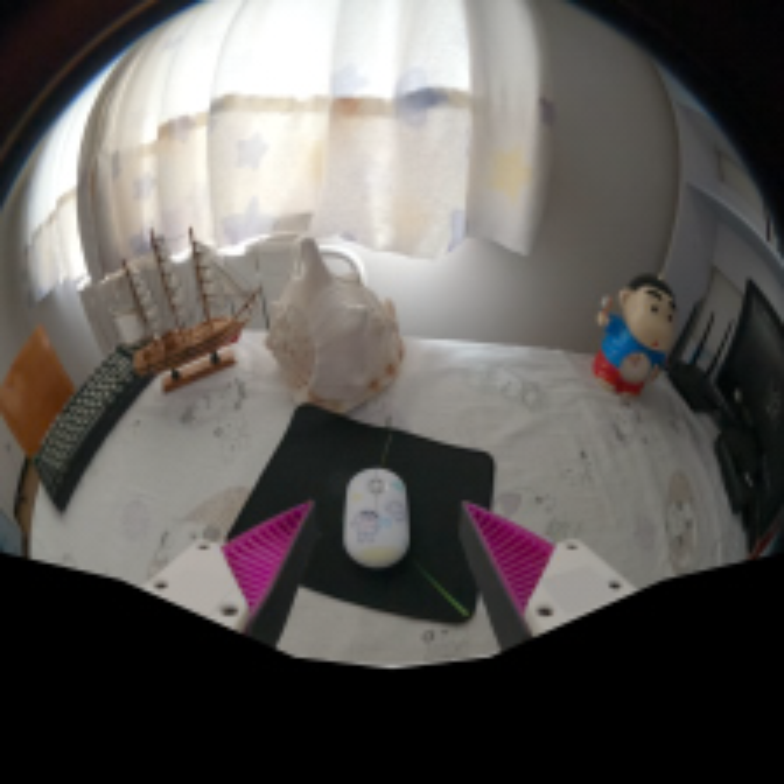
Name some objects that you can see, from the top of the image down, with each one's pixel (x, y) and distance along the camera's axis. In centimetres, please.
cartoon boy figurine: [638, 341]; 37.4 cm
large conch shell: [334, 344]; 33.2 cm
wooden model ship: [190, 351]; 36.0 cm
black mouse pad: [320, 449]; 33.7 cm
white computer mouse: [376, 526]; 25.0 cm

